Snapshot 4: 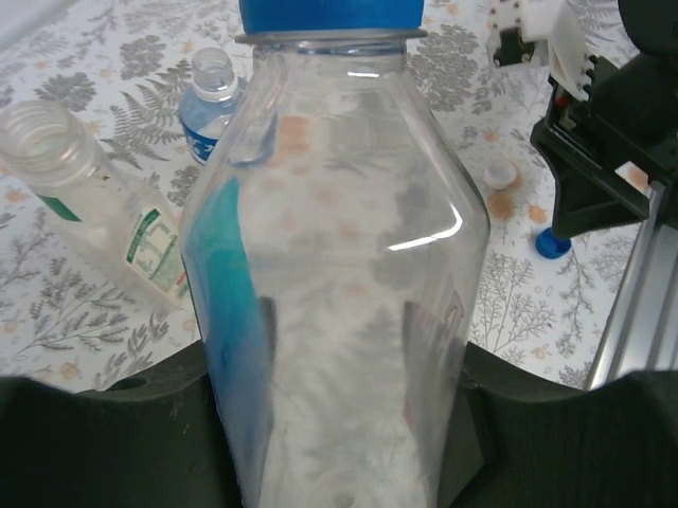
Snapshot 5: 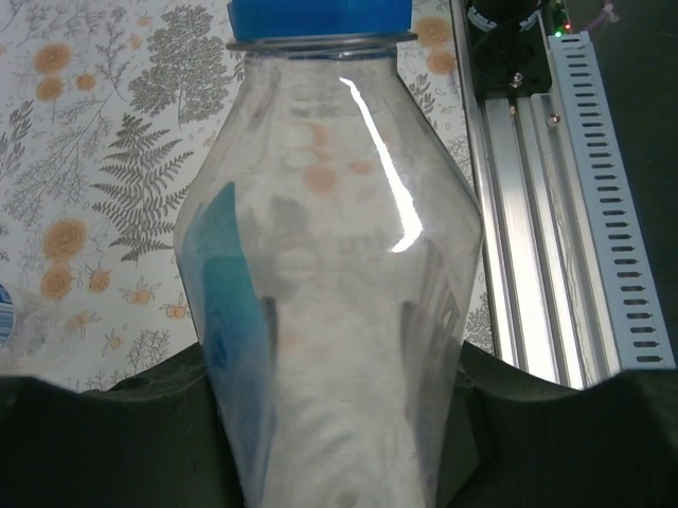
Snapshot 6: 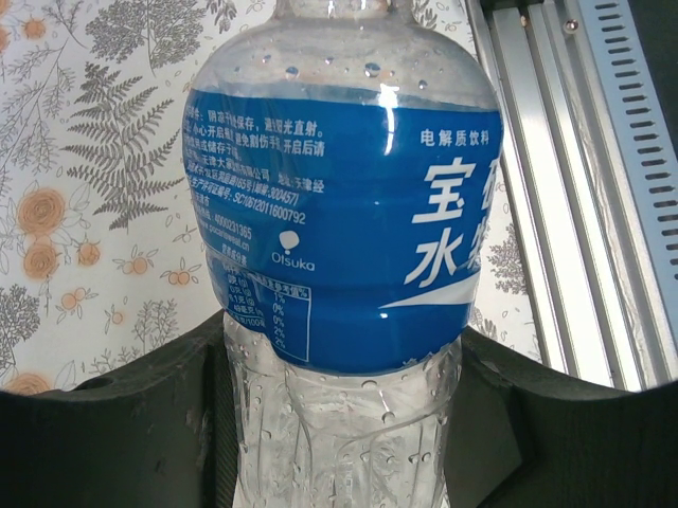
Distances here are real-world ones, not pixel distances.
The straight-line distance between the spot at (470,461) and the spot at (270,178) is 74 millimeters.
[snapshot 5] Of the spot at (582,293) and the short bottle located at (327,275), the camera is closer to the short bottle located at (327,275).
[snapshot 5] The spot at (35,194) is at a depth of 391 millimeters.
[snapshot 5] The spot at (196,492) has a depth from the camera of 73 millimeters.
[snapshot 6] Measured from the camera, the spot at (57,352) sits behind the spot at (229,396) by 202 millimeters.
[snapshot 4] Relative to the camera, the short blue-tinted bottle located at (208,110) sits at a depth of 294 millimeters.
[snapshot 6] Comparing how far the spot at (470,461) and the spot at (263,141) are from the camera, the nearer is the spot at (263,141).
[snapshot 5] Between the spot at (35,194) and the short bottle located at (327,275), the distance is 438 millimeters.
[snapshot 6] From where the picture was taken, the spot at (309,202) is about 61 millimeters away.
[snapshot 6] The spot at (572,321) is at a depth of 298 millimeters.
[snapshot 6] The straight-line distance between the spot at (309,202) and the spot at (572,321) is 300 millimeters.
